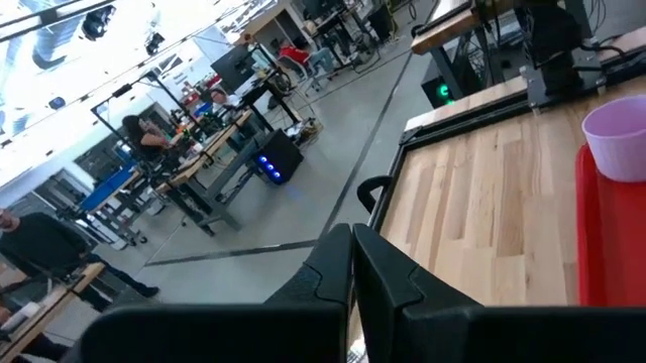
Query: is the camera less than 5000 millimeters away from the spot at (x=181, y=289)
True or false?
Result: True
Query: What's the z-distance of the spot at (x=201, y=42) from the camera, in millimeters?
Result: The camera is 5281 millimeters from the spot at (x=201, y=42).
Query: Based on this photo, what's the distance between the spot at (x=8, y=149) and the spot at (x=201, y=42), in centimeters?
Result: Just about 311.5 centimeters.
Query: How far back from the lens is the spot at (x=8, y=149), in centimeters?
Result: Roughly 451.0 centimeters from the viewpoint.
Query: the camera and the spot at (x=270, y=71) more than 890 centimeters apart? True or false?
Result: False
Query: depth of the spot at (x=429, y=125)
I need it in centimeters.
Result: The camera is 89.5 centimeters from the spot at (x=429, y=125).
